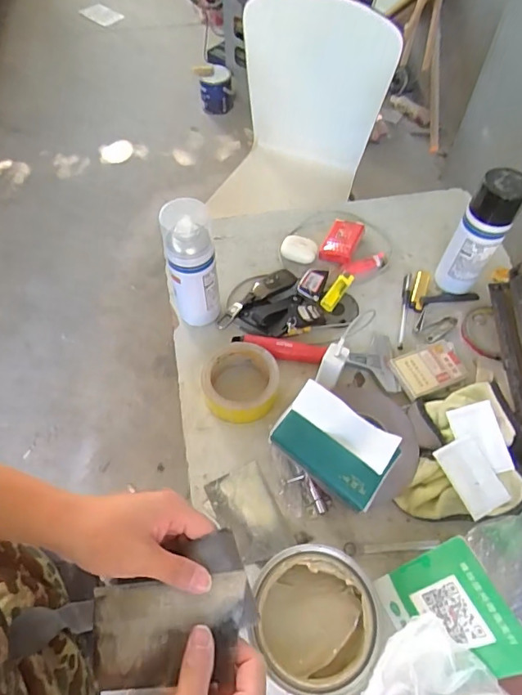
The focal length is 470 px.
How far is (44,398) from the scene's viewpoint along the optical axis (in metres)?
1.448

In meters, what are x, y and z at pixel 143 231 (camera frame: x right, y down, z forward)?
(-0.427, -0.421, 1.720)

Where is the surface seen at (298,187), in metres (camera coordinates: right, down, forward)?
(0.106, -0.454, 1.342)

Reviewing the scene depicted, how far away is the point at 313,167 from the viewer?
130.9 cm

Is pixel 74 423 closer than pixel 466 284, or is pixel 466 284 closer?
pixel 466 284

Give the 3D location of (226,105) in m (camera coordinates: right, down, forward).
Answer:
(-0.152, -1.059, 2.065)

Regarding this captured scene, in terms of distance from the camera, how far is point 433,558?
466mm

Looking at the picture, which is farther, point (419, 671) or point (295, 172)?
point (295, 172)

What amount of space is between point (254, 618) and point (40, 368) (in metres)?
1.324

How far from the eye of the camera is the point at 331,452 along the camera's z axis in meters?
0.545

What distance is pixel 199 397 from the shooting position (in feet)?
2.168

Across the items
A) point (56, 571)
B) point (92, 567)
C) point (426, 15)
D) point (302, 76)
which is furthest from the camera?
point (426, 15)

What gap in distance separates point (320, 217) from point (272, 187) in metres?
0.576

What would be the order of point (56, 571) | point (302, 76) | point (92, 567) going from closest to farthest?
point (92, 567) < point (56, 571) < point (302, 76)

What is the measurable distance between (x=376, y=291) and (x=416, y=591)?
1.475 ft

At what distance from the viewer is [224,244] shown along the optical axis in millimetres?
816

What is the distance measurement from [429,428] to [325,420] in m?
0.147

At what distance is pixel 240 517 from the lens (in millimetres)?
582

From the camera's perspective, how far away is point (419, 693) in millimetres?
449

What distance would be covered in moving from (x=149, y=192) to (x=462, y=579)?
167.4 cm

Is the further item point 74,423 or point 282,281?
point 74,423

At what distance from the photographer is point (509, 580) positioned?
0.521 m

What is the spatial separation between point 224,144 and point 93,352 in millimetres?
1073
